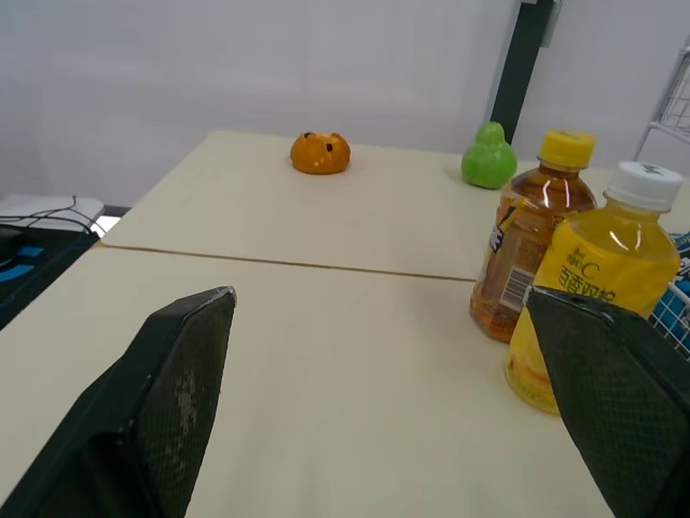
I want to know how far pixel <571, 226> is from the camera. 22.9 centimeters.
How far away does pixel <463, 173> sit from the point where this was shot? 60.6 centimeters.
distance from camera to pixel <665, 90>? 31.8 centimeters.
